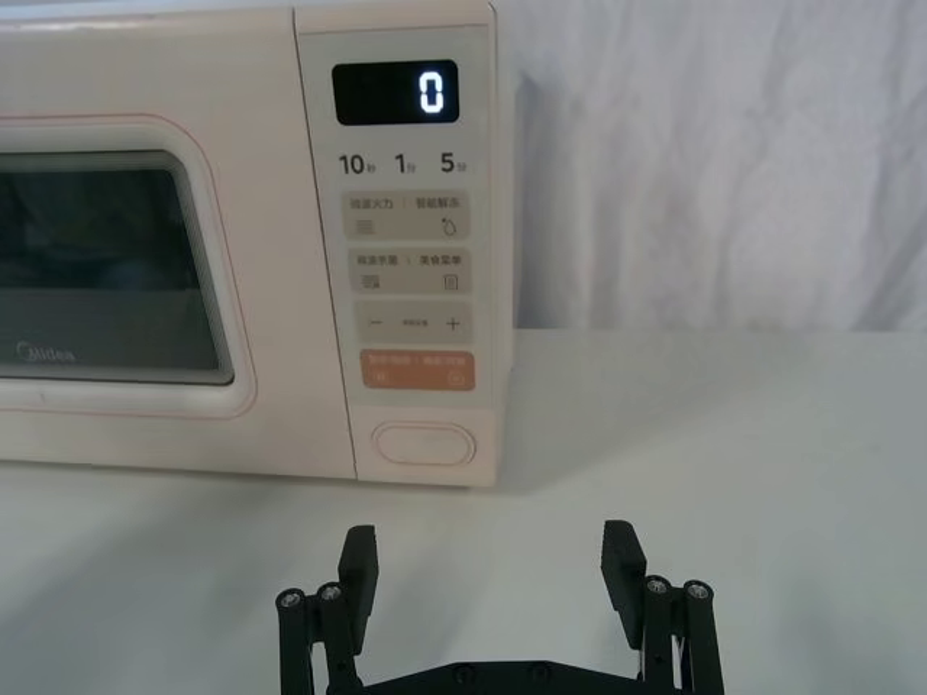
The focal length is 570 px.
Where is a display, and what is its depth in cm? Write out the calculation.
Location: (374, 93)
Edge pixels: (334, 96), (457, 90)
Size in pixels = √((457 − 334)² + (96 − 90)²) = 123 px
Real size ≈ 5.1 cm
Distance = focal length × real size ÷ size in pixels = 570 × 5.1 ÷ 123 = 23.6 cm
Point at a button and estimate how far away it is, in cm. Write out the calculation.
Location: (403, 442)
Edge pixels: (374, 444), (474, 444)
Size in pixels = 474 − 374 = 100 px
Real size ≈ 5.5 cm
Distance = focal length × real size ÷ size in pixels = 570 × 5.5 ÷ 100 = 31.4 cm
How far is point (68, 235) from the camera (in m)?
0.29
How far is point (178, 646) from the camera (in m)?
0.25
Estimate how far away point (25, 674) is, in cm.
24.2
